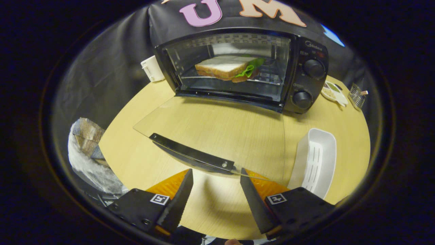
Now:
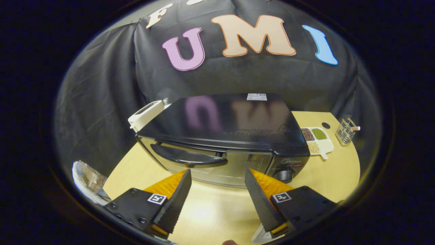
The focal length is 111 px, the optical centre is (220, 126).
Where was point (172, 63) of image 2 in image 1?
[188, 21]
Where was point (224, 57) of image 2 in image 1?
[240, 17]
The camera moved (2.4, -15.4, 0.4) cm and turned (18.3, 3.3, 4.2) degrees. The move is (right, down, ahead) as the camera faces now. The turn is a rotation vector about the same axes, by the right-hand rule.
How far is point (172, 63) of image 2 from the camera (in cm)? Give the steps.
Same point in image 1: (188, 21)
Lens distortion: too large to triangulate
Depth by eye: about 56.0 cm
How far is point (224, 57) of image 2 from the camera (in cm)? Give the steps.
Same point in image 1: (240, 17)
Lens distortion: too large to triangulate
Depth by eye: about 46.3 cm
